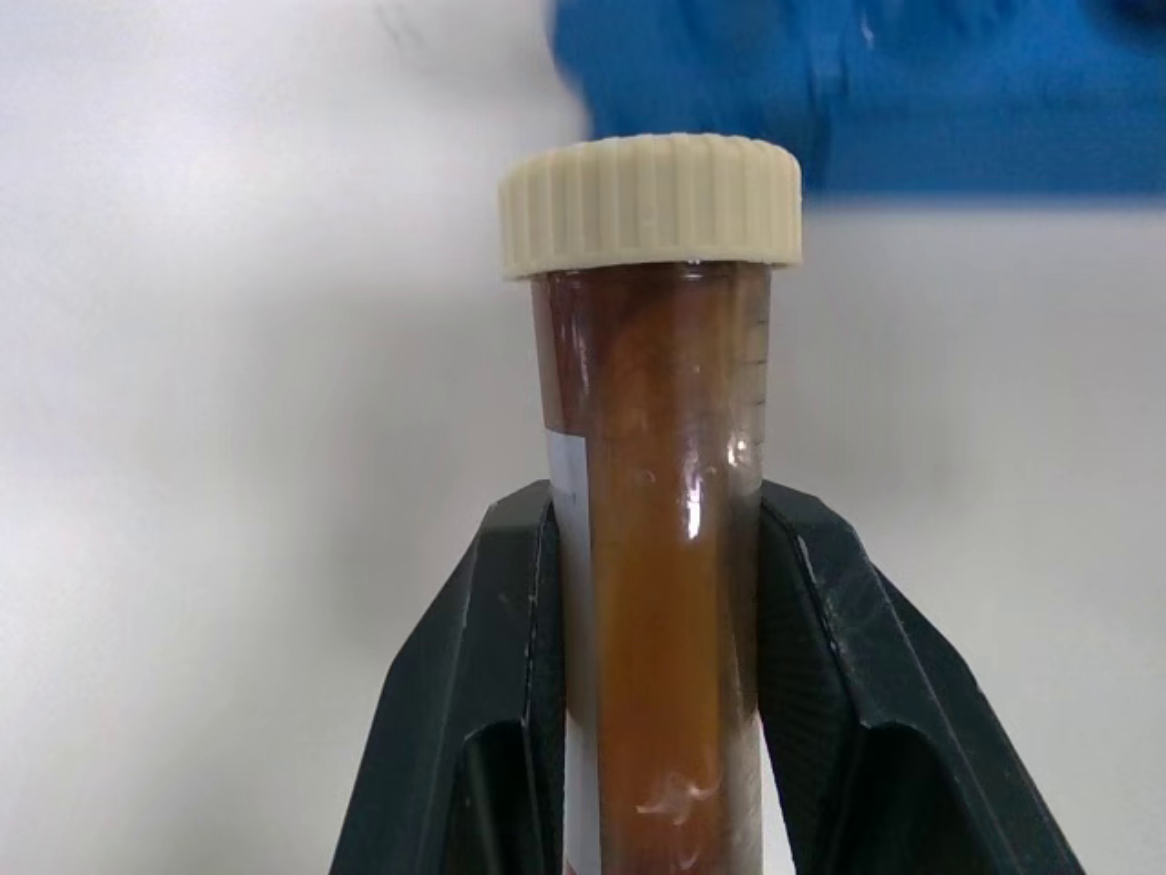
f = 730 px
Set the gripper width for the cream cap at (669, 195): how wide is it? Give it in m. 0.012 m.
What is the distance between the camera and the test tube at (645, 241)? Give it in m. 0.070 m.
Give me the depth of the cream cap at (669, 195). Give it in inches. 2.7 in.
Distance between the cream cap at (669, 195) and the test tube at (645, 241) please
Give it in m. 0.005 m.
